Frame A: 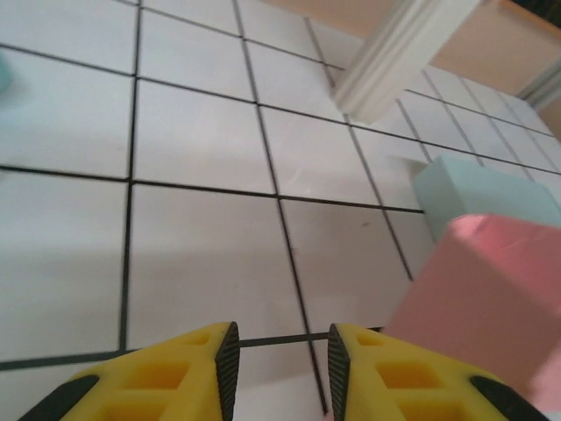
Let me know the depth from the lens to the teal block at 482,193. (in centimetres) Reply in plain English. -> About 29.6 centimeters from the camera.
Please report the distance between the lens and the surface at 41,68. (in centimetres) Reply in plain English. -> 22.8 centimeters, roughly.
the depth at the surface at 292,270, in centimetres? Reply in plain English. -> Its depth is about 22.3 centimeters.
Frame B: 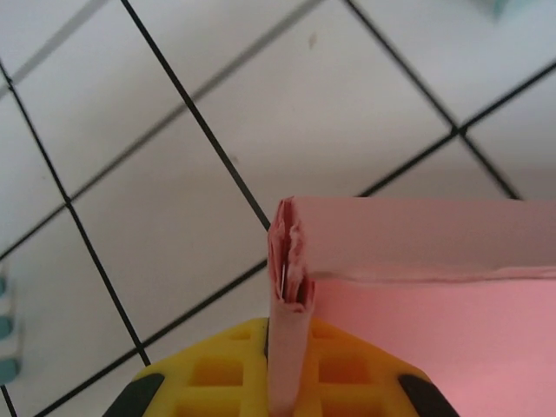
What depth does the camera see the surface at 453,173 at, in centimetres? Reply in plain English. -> Roughly 15.6 centimeters from the viewpoint.
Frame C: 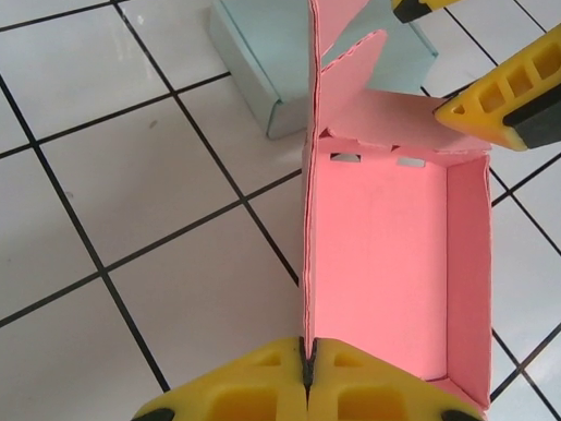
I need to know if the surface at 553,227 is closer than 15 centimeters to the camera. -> no
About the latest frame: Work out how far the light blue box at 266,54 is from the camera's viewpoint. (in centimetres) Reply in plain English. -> Close to 30.4 centimeters.
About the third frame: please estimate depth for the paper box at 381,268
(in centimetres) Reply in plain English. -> The paper box at 381,268 sits about 26.9 centimeters away.
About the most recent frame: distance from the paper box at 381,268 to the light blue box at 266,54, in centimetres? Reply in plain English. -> It comes to 16.7 centimeters.
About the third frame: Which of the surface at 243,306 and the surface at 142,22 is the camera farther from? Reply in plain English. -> It's the surface at 142,22.
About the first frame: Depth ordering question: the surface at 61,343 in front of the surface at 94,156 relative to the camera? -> yes
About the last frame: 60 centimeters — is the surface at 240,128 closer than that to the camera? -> yes
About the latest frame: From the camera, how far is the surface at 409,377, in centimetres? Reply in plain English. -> Maybe 7.2 centimeters.
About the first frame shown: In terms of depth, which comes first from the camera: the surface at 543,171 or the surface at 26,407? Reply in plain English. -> Pretty sure it's the surface at 26,407.
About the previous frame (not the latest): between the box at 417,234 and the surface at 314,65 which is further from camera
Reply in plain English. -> the surface at 314,65
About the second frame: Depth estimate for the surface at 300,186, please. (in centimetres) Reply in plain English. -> About 17.5 centimeters from the camera.
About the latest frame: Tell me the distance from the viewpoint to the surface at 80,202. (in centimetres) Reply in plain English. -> It's about 27.8 centimeters away.
